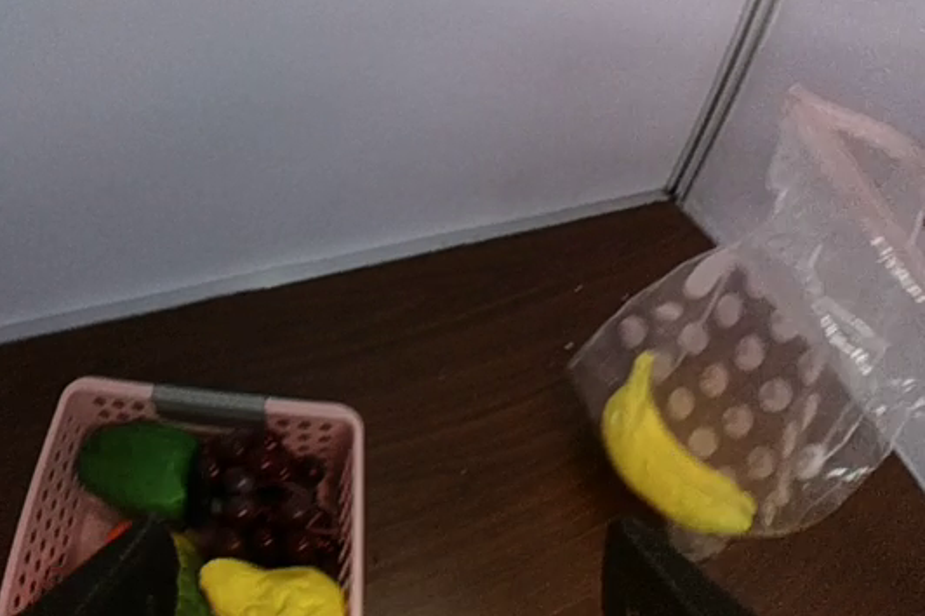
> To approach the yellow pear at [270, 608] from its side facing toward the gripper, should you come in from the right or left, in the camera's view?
Right.
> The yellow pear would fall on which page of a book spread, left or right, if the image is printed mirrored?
Right.
